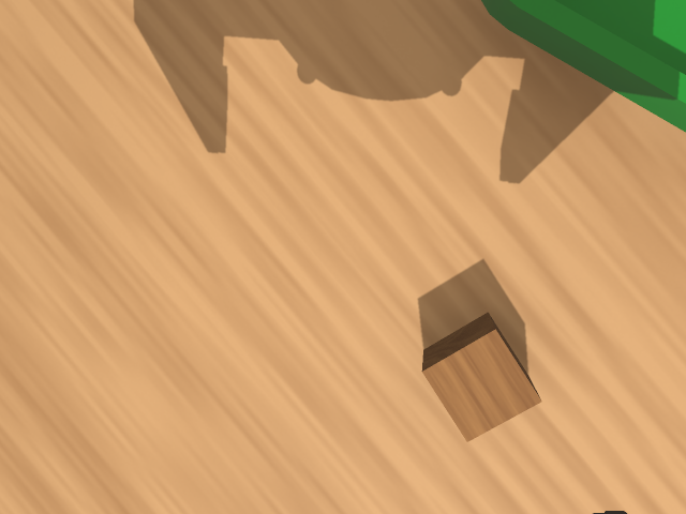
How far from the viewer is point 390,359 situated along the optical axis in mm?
165

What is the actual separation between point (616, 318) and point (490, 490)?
2.30 inches

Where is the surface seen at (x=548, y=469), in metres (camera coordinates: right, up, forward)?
(0.056, -0.058, 0.162)

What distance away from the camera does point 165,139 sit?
0.552 feet

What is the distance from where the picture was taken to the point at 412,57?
156 mm

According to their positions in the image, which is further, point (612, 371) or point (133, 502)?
point (133, 502)

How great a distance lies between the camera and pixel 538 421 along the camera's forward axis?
0.16m

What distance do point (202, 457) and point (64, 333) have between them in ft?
0.18

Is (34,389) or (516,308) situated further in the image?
(34,389)

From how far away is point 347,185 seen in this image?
0.16 m

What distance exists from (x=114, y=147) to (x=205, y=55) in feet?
0.12

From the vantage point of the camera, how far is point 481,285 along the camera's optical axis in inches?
6.27

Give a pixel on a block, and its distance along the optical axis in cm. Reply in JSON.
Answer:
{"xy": [478, 377], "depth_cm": 14.2}

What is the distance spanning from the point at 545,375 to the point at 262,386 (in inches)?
3.09

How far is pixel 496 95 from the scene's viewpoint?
0.15 meters

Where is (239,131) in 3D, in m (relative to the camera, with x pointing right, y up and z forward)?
(-0.029, 0.035, 0.165)

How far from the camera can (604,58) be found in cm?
13.2
